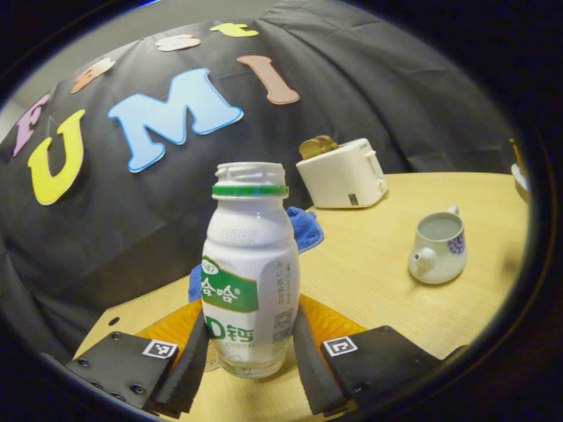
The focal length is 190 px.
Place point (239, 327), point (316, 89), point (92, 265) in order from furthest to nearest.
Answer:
point (316, 89) > point (92, 265) > point (239, 327)

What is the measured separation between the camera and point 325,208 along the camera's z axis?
0.60 metres

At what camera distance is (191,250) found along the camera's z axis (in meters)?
0.47

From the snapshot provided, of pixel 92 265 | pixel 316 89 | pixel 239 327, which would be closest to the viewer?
pixel 239 327

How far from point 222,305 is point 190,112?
1.811ft

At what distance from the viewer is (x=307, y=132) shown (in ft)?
1.83

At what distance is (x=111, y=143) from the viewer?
341 millimetres

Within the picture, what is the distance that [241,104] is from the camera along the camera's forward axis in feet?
1.55

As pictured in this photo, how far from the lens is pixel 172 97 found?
390 mm

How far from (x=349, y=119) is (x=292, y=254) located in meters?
0.73

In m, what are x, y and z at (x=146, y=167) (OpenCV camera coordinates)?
(-0.358, -0.141, 0.398)

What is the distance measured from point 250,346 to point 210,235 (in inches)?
3.25

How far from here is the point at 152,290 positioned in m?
0.44

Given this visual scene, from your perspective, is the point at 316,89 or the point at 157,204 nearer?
the point at 157,204

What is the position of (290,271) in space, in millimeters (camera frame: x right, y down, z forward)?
(5, 36, 93)

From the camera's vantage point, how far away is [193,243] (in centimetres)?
47.2

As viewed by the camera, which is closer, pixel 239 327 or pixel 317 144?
pixel 239 327

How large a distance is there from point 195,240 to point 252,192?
46.0 centimetres

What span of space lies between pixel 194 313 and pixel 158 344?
45mm

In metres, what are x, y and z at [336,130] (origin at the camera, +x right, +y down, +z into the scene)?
(0.215, -0.327, 0.607)

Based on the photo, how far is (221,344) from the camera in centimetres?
8.8

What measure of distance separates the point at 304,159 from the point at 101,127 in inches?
26.24
